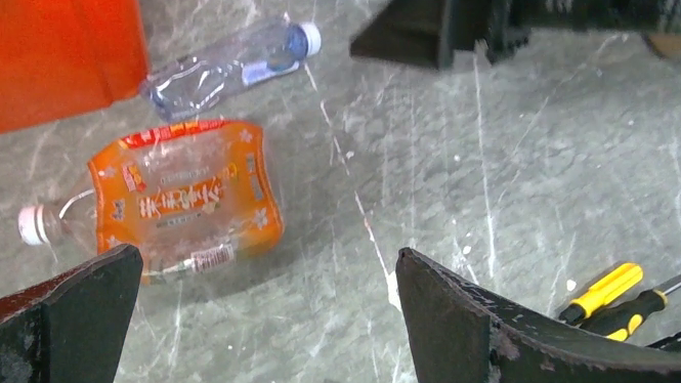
Compare the white cap seen at (32,225) with the blue-labelled bottle seen at (263,51): which one is closer to the camera?
The white cap.
Whats the length of the blue-labelled bottle seen at (263,51)
In cm, please. A rough figure will do.
Approximately 17 cm.
